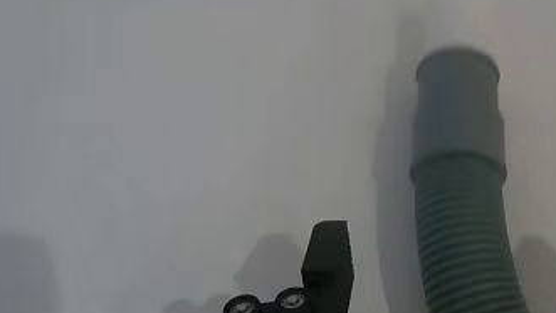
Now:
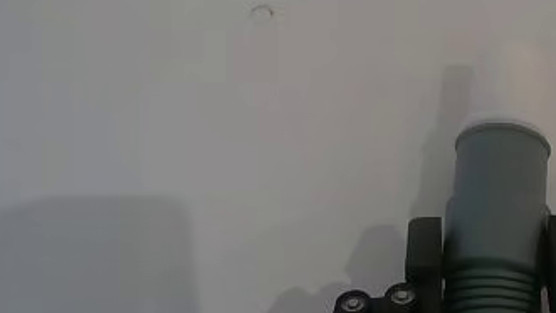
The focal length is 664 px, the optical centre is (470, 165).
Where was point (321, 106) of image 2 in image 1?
[286, 35]
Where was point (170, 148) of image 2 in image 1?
[139, 59]
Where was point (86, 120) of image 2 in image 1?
[57, 27]
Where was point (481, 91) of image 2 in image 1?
[431, 33]
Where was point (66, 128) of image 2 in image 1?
[37, 32]
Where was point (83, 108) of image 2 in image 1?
[55, 16]
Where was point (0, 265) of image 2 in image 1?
out of view
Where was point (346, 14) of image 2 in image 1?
out of view
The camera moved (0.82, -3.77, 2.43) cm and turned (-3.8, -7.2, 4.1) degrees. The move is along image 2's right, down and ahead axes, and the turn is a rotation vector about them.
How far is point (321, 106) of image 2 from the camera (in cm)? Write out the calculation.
In image 1: (286, 35)
Lens distortion: small
Without the rotation = (286, 35) rotated by (3.8, 7.2, -4.1) degrees = (361, 3)
Parallax in y = 3 - 106 = -103 px
Pixels from centre = 3 - 165 = -162 px
Depth = (focal length * move down - pixels from centre * move ahead) / parallax = (664 * (-3.77) - (-162) * 2.43) / (-103) = (-2503.28 - (-393.66)) / (-103) = -2109.62 / (-103) = 20.5 cm
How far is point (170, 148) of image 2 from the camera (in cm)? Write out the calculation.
In image 1: (139, 59)
Lens distortion: small
Without the rotation = (139, 59) rotated by (3.8, 7.2, -4.1) degrees = (227, 40)
Parallax in y = 40 - 148 = -108 px
Pixels from centre = 40 - 165 = -125 px
Depth = (focal length * move down - pixels from centre * move ahead) / parallax = (664 * (-3.77) - (-125) * 2.43) / (-108) = (-2503.28 - (-303.75)) / (-108) = -2199.53 / (-108) = 20.4 cm
